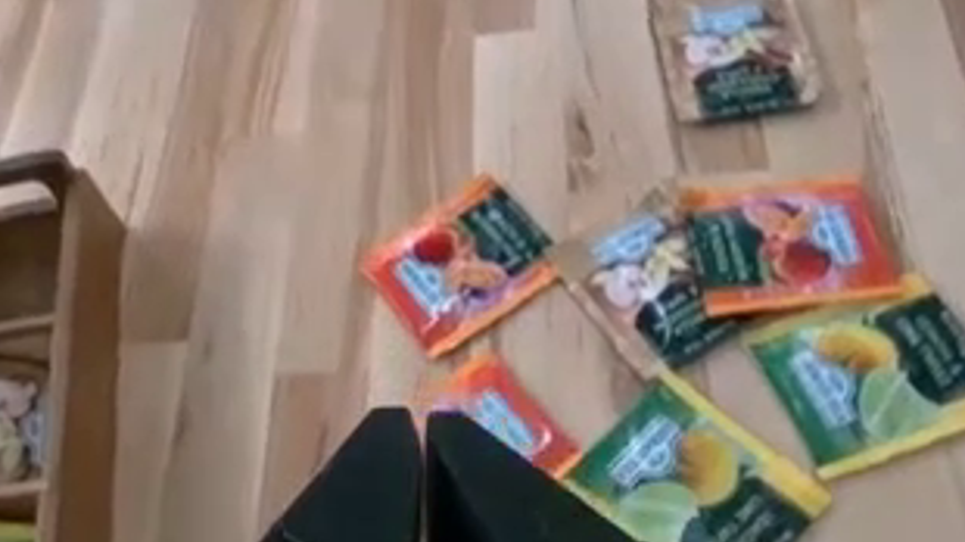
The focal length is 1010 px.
### When the green-yellow packet @ [882, 375] is moved to the orange packet @ [462, 266], does it go right or left in the photo?
left

### To get to the green-yellow packet @ [882, 375], must the yellow lemon packet @ [683, 478] move right or left in the picture?
right

### Which way, up or down in the image, would the orange packet @ [462, 266] have to slide to end up at the yellow lemon packet @ [683, 478]?
down

### Is the orange packet @ [462, 266] less wide than 30 millimeters? Return a boolean.
false

### which way does the green-yellow packet @ [882, 375] move in the image to get to the yellow lemon packet @ [683, 478], up or down?
down

